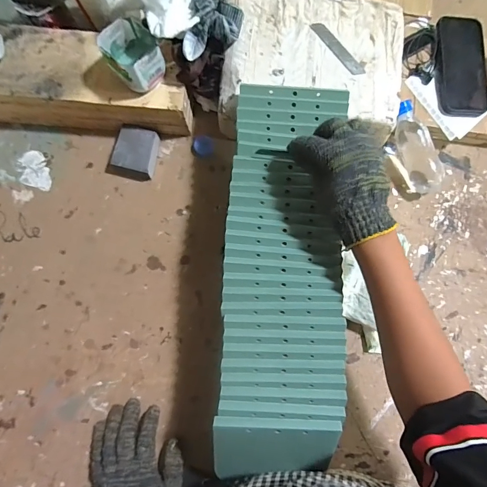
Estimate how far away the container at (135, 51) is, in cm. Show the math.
Endpoints: (107, 26), (160, 82)
True span ≈ 10.3 cm
Apparent span = √((160 − 107)² + (82 − 26)²) = 77 px
Focal length ≈ 350 px
Depth = focal length × true span / apparent span = 350 × 10.3 / 77 = 46.8 cm
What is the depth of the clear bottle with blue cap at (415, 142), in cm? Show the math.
Endpoints: (400, 102), (438, 186)
True span ≈ 14.9 cm
Apparent span = √((438 − 400)² + (186 − 102)²) = 92 px
Depth = focal length × true span / apparent span = 350 × 14.9 / 92 = 56.7 cm
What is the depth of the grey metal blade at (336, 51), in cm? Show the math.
Endpoints: (313, 23), (361, 74)
True span ≈ 10.1 cm
Apparent span = √((361 − 313)² + (74 − 23)²) = 70 px
Depth = focal length × true span / apparent span = 350 × 10.1 / 70 = 50.5 cm
